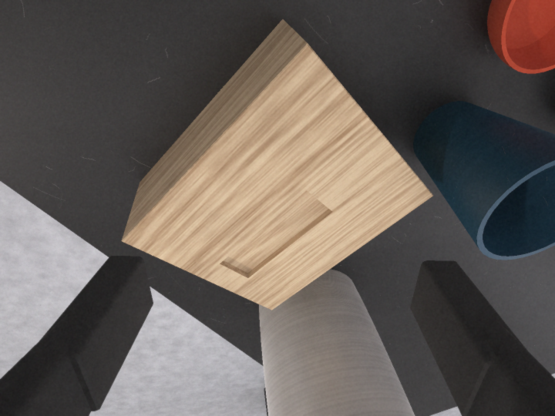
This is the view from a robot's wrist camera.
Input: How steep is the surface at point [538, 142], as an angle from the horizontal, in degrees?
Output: ~84 deg
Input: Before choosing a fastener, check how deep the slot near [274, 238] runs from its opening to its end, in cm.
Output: ~0.4 centimeters
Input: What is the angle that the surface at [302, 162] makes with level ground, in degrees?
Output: ~0 deg
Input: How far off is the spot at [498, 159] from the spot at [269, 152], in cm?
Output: ~11.5 centimeters
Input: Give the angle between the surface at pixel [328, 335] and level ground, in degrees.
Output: ~89 deg
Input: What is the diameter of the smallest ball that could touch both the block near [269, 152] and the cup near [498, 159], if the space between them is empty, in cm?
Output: ~0.9 centimeters
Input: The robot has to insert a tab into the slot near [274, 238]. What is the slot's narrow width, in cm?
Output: ~2.4 centimeters
